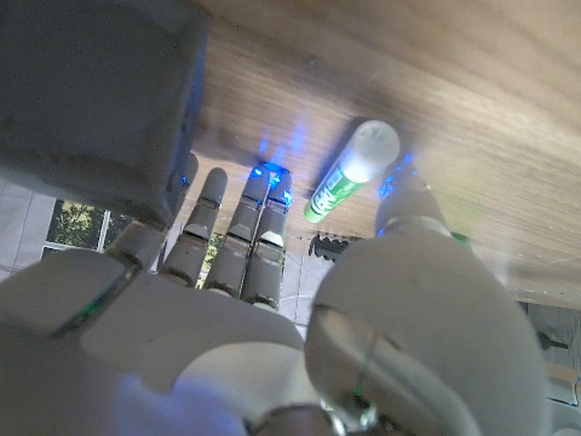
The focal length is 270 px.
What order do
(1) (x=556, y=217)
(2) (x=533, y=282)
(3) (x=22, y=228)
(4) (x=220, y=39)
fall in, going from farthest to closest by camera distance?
(3) (x=22, y=228)
(2) (x=533, y=282)
(1) (x=556, y=217)
(4) (x=220, y=39)

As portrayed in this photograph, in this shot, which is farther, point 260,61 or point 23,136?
point 260,61

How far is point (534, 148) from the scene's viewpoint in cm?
11.4

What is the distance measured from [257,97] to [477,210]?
156mm

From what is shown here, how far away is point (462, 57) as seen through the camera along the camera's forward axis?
79mm

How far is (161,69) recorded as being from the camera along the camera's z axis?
6.8cm

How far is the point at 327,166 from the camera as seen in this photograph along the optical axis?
0.517 feet

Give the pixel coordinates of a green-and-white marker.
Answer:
(351, 170)

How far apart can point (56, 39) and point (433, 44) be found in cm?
9.3

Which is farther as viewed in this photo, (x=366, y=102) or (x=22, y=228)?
(x=22, y=228)

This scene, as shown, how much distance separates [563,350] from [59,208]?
2.307m

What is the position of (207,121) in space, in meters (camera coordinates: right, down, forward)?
(-0.042, -0.044, 0.131)

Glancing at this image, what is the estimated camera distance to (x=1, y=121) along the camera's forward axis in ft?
0.181

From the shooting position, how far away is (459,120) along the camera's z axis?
10.4 cm

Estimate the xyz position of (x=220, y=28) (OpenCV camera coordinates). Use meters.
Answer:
(-0.021, -0.050, 0.078)

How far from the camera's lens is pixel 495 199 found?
0.167m

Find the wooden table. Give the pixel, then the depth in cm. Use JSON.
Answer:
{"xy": [494, 85], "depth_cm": 8.7}

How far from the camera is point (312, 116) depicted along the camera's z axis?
0.376 feet

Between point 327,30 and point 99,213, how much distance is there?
2.185 ft

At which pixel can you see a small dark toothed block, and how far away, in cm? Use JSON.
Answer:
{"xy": [329, 247], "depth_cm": 35.2}
